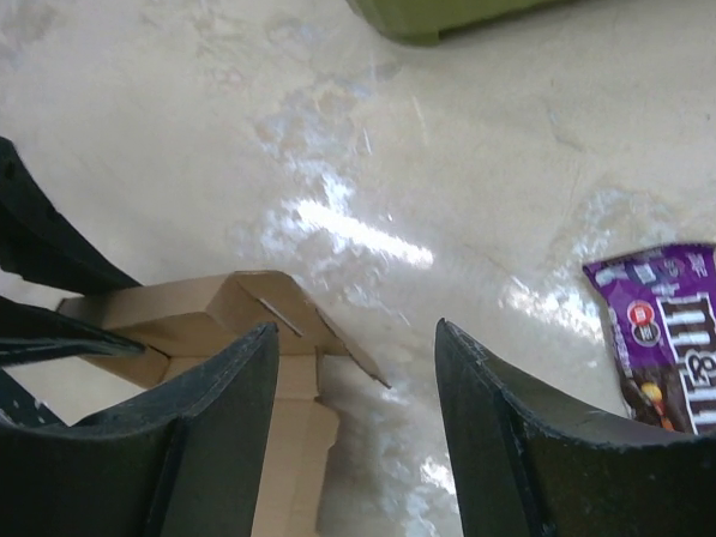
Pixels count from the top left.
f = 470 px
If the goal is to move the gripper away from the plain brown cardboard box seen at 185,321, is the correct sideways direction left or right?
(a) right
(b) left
a
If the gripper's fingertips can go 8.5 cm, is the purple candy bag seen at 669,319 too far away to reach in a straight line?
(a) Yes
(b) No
a
